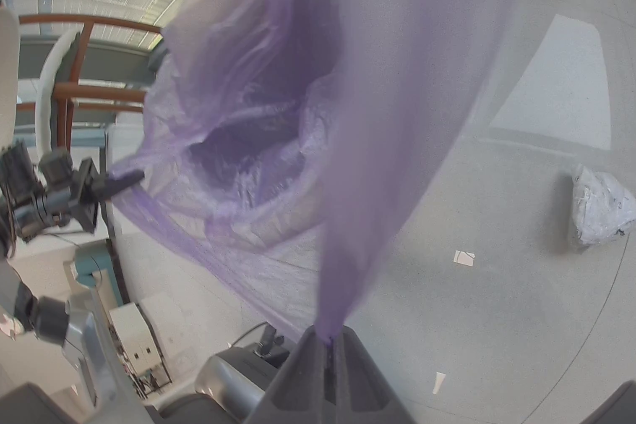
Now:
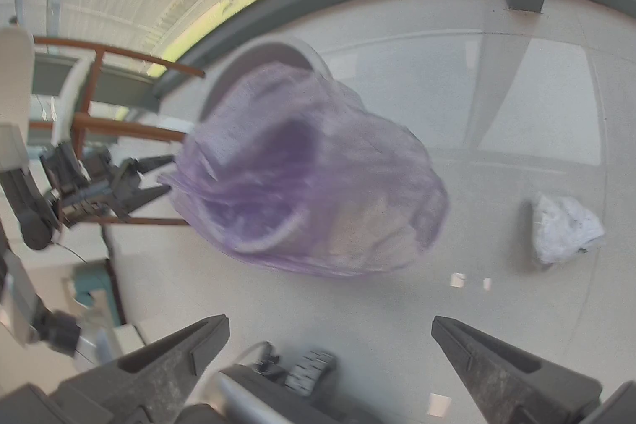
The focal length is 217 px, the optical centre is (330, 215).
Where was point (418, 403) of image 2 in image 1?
[427, 387]
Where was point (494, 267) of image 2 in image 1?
[524, 246]
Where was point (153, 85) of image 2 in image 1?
[148, 58]
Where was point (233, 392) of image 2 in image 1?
[232, 378]
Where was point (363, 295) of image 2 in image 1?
[377, 273]
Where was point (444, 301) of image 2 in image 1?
[467, 281]
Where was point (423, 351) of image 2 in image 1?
[440, 335]
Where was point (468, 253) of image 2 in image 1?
[497, 230]
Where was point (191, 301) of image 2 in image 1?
[192, 279]
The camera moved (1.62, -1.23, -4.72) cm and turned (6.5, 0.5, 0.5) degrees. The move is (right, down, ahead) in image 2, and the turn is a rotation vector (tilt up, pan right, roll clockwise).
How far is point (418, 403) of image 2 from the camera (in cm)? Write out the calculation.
Same point in image 1: (427, 387)
Lens distortion: too large to triangulate
Estimated depth ≈ 34.5 cm
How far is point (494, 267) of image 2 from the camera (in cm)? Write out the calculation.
Same point in image 1: (524, 246)
Lens distortion: too large to triangulate
Estimated depth ≈ 28.5 cm
